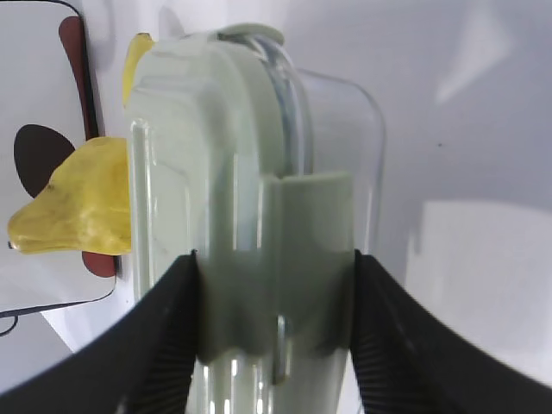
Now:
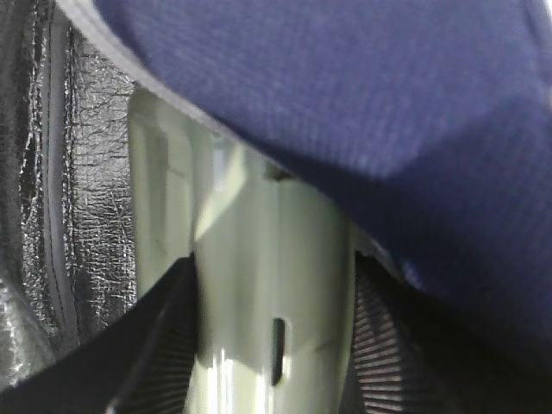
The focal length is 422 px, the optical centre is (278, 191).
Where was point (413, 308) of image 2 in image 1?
on the gripper
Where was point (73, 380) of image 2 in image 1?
on the gripper
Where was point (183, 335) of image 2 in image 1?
on the gripper
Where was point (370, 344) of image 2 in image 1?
on the gripper
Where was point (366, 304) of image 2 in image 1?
on the gripper
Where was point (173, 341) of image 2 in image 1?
on the gripper
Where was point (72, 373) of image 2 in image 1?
on the gripper
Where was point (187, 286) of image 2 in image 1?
on the gripper
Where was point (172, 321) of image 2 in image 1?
on the gripper
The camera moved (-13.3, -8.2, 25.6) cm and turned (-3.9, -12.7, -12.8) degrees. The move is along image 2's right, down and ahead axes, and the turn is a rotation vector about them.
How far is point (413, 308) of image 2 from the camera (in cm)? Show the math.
In image 1: it moves with the camera, so can't triangulate
Depth by eye: about 8.6 cm
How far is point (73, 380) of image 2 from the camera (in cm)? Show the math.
In image 1: it moves with the camera, so can't triangulate
Depth by eye: about 6.3 cm
